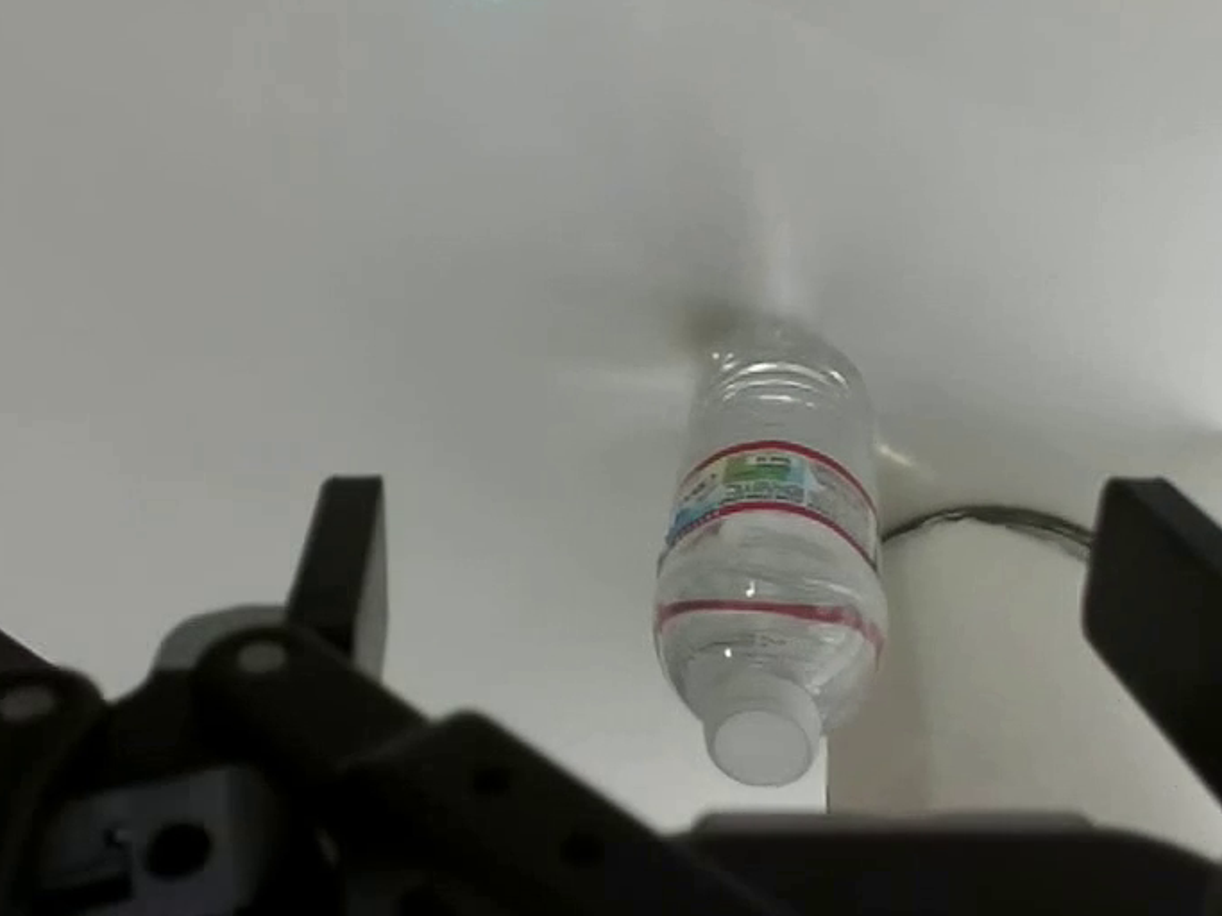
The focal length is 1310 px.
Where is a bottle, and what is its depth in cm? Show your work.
Pixel: (772, 600)
Opposite edges: (664, 552), (877, 552)
Span in the image = 877 − 664 = 213 px
Real span ≈ 5.9 cm
Distance from the camera = focal length × real span ÷ span in the image = 1310 × 5.9 ÷ 213 = 36.3 cm
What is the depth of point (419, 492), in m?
0.55
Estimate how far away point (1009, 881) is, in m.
0.09
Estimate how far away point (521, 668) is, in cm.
57.2
